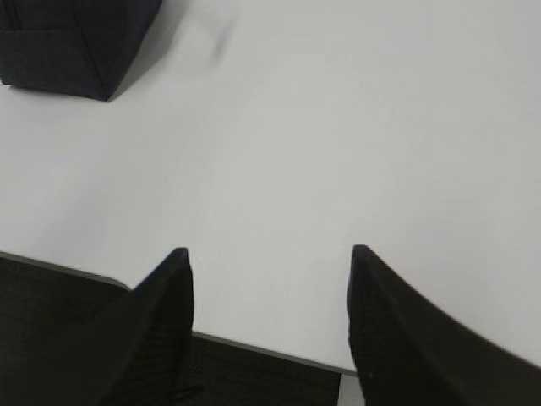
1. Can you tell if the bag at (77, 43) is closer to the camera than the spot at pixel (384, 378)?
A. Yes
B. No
B
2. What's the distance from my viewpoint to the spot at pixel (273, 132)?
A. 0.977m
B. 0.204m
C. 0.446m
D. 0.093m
C
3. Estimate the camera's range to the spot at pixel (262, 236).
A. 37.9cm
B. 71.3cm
A
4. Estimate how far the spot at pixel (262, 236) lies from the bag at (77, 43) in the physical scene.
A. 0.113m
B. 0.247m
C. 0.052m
B
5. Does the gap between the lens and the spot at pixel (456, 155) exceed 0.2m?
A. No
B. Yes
B
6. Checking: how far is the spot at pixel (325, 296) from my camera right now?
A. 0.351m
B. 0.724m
A
